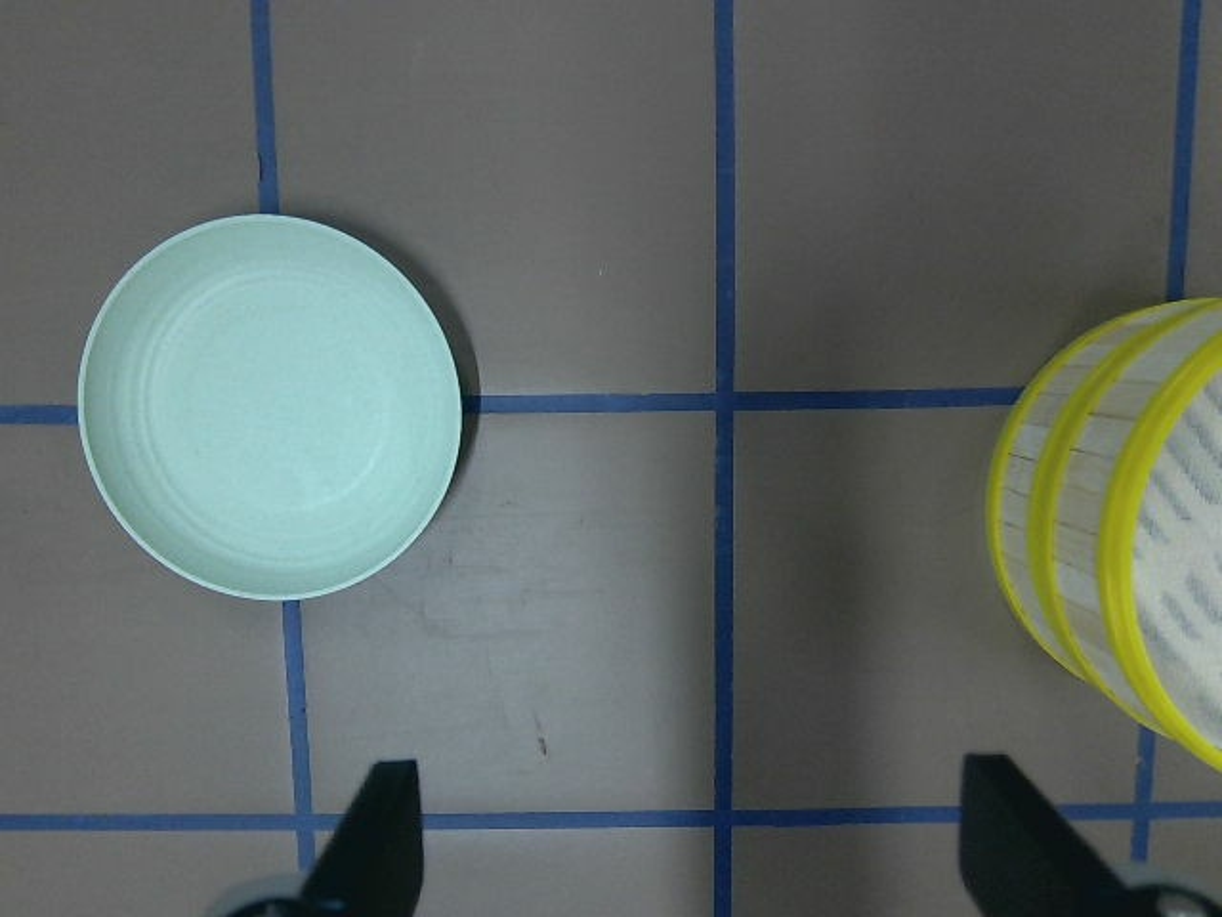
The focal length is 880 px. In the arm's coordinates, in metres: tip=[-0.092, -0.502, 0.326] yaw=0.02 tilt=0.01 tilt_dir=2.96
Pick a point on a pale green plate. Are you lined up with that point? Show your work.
Pale green plate: at (270, 392)
Going straight down, the gripper lands at: (646, 503)
Error right in the picture ≈ -0.205 m
Error up in the picture ≈ 0.063 m
Picture right, in the arm's axes = (cos(yaw), sin(yaw)) = (cos(0.02), sin(0.02)) = (1.000, 0.020)
Picture up, in the arm's axes = (-sin(yaw), cos(yaw)) = (-0.020, 1.000)
Move = error right × picture right + error up × picture up = -0.205 × (1.000, 0.020) + 0.063 × (-0.020, 1.000) = (-0.206, 0.059) m
Target = tip + move = (-0.092, -0.502) + (-0.206, 0.059) = (-0.298, -0.443) m
Length of the move = √((-0.206)² + 0.059²) = 0.214 m
Lined up (within 0.02 m)? 0.214 ≥ 0.02, so no
